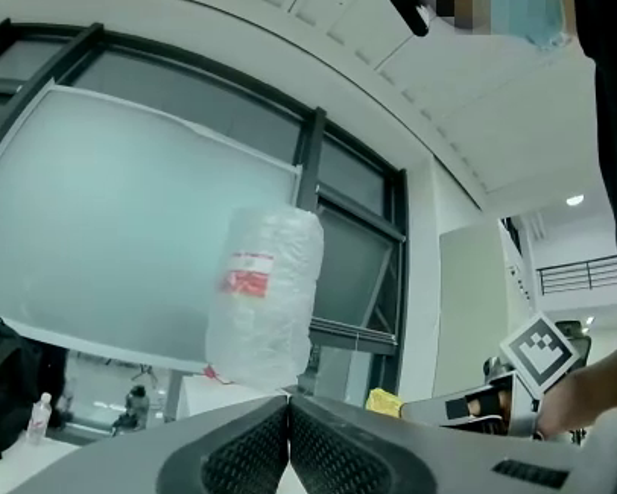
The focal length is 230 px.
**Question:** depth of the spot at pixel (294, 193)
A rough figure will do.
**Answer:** 1.5 m

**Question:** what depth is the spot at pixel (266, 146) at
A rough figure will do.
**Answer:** 1.6 m

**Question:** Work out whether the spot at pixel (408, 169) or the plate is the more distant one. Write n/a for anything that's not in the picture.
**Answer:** n/a

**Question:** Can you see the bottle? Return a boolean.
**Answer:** true

